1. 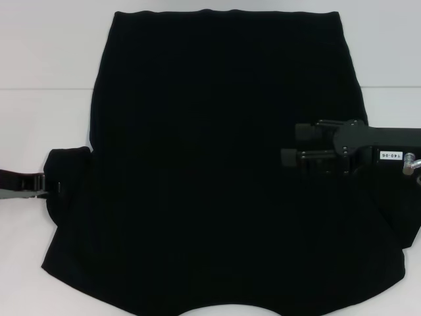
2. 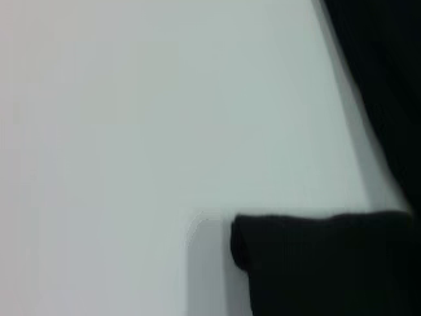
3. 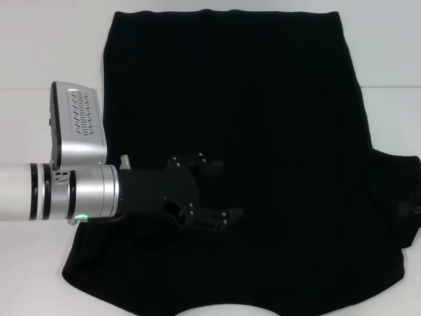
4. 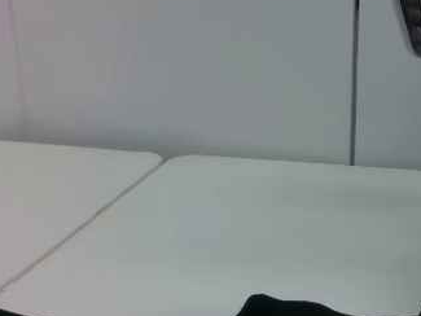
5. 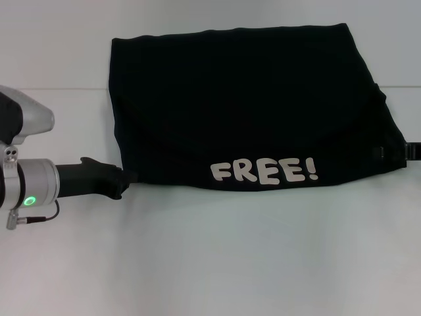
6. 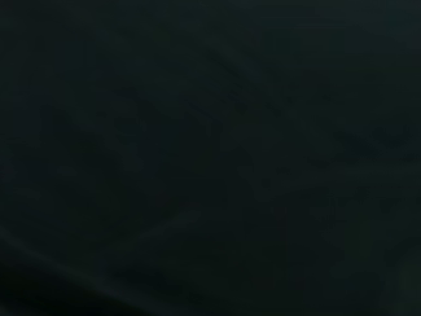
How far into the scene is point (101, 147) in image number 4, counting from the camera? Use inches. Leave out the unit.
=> 35.7
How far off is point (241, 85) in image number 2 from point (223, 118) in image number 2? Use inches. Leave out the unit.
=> 0.6
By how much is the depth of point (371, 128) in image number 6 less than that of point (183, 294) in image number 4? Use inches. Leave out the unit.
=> 5.3
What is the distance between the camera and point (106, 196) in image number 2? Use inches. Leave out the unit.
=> 8.9
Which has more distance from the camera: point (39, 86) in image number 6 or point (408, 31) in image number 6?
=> point (408, 31) in image number 6
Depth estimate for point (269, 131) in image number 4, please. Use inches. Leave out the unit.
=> 33.3
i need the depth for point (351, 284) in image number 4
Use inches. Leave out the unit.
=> 21.9
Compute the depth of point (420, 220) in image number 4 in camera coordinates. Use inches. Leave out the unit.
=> 26.0
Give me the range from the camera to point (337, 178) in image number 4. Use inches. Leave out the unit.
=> 30.4
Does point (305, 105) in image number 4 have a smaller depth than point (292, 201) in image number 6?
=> no
